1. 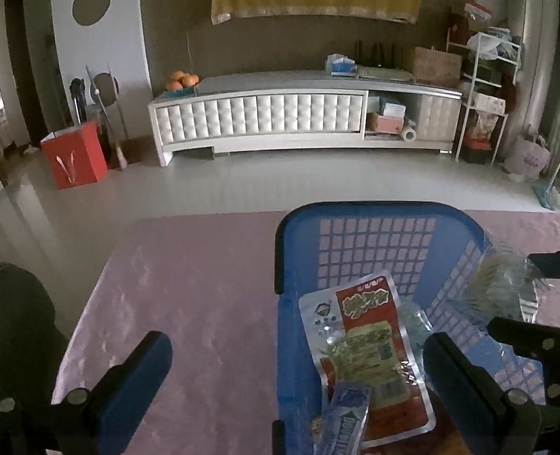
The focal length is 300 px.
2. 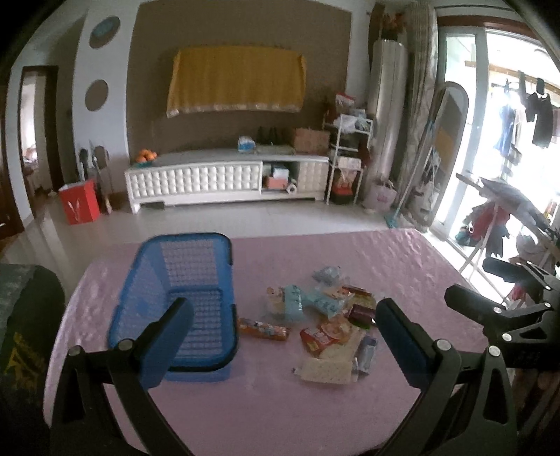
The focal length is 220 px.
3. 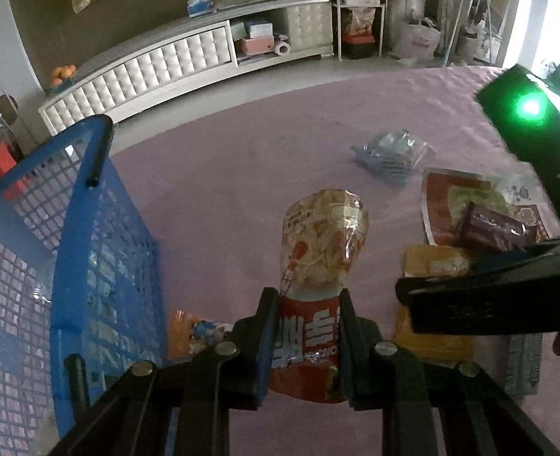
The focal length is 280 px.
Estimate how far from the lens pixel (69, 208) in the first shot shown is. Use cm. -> 134.1cm
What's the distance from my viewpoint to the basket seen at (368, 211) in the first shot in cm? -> 24.6cm
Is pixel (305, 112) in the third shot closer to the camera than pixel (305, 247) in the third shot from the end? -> no
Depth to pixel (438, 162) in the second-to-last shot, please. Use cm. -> 205.1cm
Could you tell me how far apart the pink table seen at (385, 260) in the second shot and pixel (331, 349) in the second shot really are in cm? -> 34.0cm
